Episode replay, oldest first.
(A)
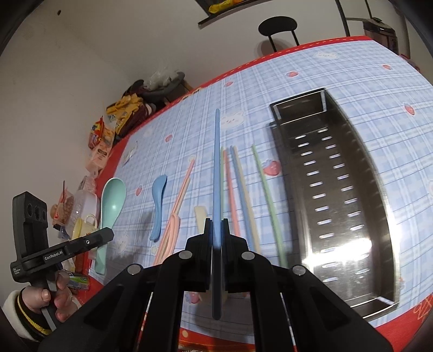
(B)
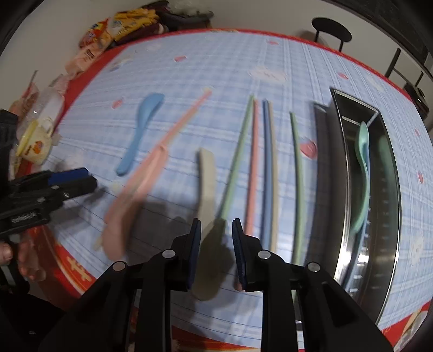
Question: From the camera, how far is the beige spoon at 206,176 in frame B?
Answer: 17.2 cm.

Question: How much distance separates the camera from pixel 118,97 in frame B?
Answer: 25.8 cm.

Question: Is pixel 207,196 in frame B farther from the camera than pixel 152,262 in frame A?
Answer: Nope.

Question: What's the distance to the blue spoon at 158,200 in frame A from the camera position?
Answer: 31.0 cm.

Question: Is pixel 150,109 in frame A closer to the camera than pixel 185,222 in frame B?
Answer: Nope.

